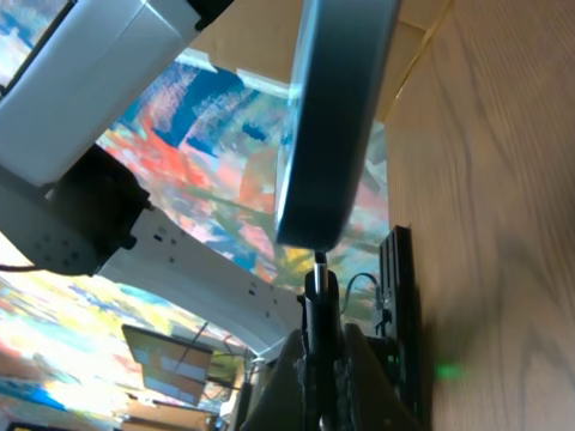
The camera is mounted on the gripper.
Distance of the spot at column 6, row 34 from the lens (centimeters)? 86.1
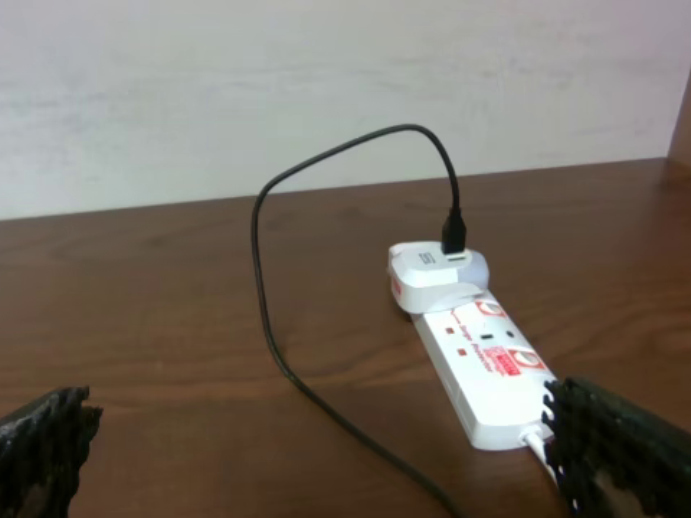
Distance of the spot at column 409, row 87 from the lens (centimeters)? 57.5
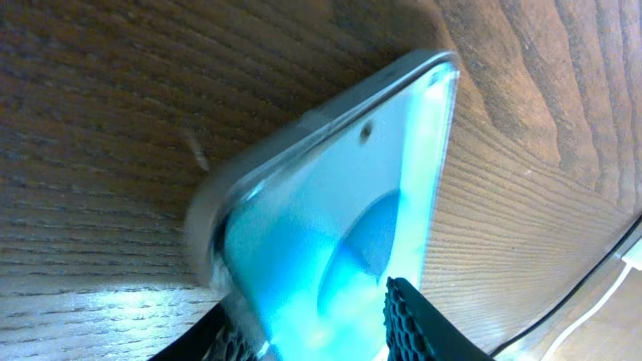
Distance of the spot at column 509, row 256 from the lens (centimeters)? 21.1
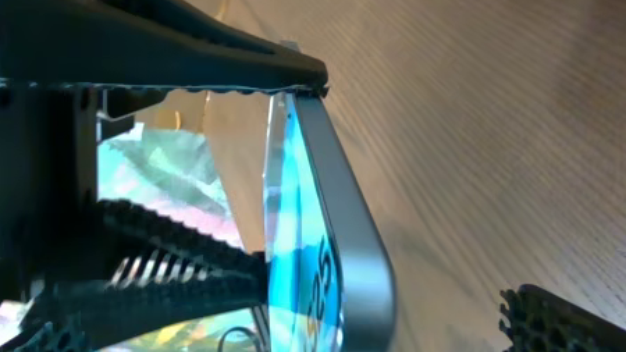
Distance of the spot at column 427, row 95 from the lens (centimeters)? 29.8
